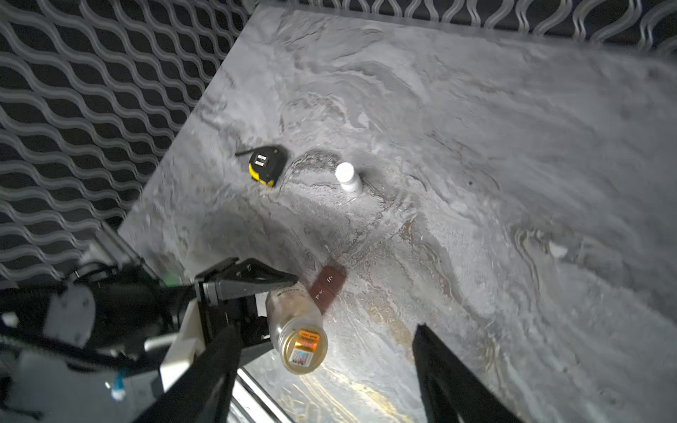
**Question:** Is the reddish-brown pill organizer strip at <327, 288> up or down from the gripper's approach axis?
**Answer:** down

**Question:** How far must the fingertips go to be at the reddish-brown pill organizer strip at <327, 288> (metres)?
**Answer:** approx. 0.299 m

